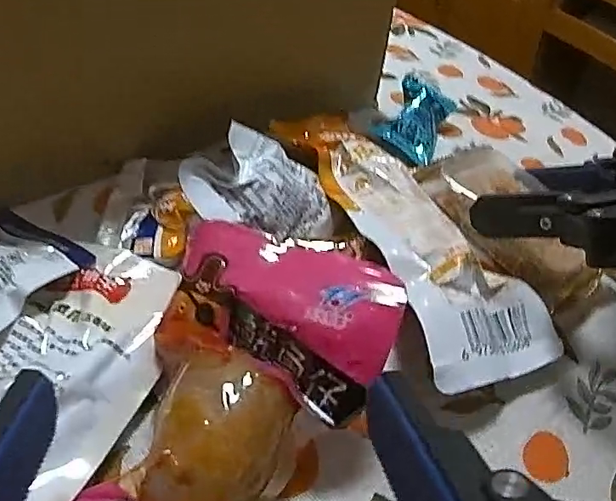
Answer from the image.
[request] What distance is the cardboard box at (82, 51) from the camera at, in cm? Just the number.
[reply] 18.6
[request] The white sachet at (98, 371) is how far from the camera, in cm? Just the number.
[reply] 15.0
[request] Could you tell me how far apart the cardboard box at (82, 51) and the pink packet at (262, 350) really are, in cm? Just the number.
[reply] 14.0
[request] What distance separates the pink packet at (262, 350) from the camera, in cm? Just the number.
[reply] 14.5
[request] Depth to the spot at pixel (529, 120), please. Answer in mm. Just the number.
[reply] 340
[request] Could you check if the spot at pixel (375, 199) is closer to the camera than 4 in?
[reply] No.
